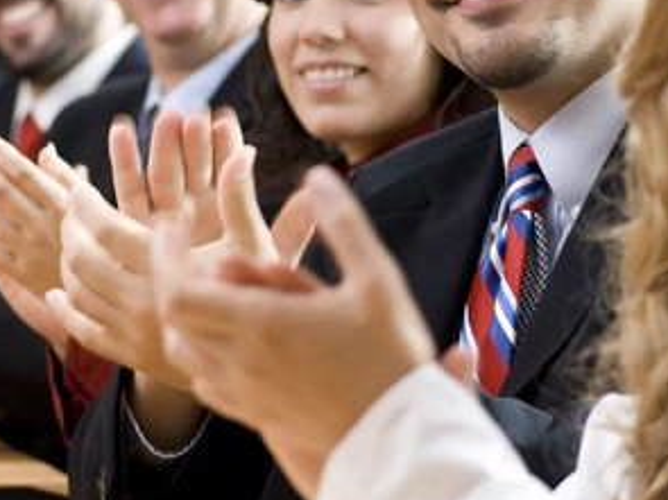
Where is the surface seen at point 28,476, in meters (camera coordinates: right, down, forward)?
(-0.36, 0.26, 2.63)

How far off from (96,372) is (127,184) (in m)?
0.74

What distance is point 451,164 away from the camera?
2074 mm

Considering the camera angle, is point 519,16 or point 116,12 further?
point 116,12

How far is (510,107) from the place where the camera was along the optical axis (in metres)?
2.06

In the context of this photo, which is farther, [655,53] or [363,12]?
[363,12]

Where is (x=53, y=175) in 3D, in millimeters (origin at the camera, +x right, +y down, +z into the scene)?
(-272, -72, 2181)

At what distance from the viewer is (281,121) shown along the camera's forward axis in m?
2.88

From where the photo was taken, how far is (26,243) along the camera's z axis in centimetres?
219

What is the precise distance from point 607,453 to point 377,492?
0.36 meters

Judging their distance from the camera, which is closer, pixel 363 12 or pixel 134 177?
pixel 134 177

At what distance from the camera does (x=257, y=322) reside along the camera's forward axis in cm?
103

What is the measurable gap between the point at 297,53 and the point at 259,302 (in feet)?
5.52

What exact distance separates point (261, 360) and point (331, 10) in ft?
5.29

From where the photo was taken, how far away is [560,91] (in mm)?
2045

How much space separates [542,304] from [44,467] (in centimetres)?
108

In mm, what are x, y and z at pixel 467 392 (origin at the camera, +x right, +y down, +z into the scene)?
(62, 67, 1065)

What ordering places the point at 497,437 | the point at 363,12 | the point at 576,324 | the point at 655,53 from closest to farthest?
the point at 497,437 → the point at 655,53 → the point at 576,324 → the point at 363,12

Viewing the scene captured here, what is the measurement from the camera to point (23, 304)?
237 centimetres

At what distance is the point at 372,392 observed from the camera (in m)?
1.05

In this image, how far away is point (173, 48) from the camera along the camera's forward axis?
3.45 metres

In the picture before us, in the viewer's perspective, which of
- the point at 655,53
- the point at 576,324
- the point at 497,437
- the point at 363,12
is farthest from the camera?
the point at 363,12

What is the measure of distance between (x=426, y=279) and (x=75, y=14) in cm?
244
